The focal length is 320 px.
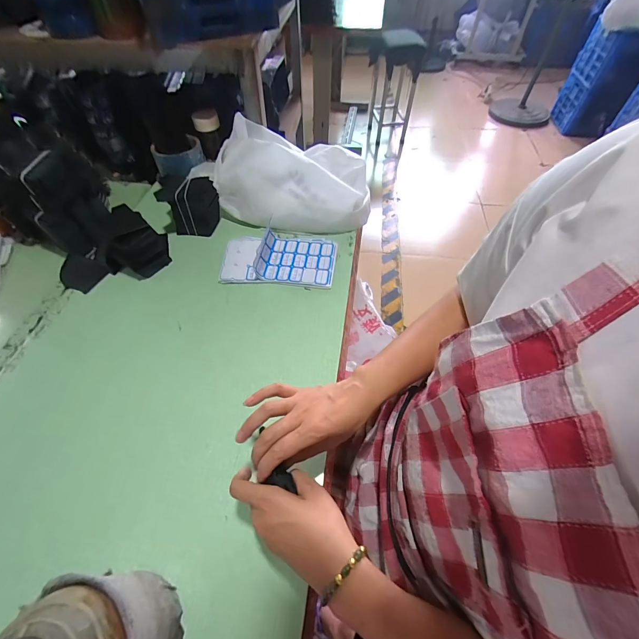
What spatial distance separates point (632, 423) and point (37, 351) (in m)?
0.704

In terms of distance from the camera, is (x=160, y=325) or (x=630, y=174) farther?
(x=160, y=325)

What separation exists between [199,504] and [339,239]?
1.714 feet

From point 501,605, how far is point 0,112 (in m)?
1.458

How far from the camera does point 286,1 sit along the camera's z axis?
2.462 feet

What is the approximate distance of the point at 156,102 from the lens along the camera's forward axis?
2.234ft

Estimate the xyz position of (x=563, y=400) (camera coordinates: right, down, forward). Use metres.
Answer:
(0.142, 0.048, 0.188)

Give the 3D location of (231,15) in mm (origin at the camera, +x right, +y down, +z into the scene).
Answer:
(-155, -527, 552)

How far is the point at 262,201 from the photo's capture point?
0.639 metres

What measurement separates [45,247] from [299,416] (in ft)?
2.263

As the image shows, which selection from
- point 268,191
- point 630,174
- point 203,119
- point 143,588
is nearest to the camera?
point 630,174

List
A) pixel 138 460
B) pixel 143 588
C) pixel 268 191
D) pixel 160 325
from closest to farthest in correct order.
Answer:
pixel 143 588, pixel 138 460, pixel 160 325, pixel 268 191

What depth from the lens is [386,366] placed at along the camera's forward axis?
378 millimetres

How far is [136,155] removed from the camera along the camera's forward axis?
0.791 m

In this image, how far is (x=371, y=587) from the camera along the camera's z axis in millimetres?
247

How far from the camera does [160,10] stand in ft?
1.659

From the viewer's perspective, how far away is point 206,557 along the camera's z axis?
348mm

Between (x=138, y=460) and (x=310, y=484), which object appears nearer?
(x=310, y=484)

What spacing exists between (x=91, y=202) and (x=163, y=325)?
0.998 ft

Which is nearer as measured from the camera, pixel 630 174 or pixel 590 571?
pixel 590 571

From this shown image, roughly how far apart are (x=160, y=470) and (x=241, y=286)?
32.1 centimetres

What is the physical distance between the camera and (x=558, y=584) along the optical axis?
169 mm

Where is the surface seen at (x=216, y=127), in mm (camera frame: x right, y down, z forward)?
(-244, -448, 736)
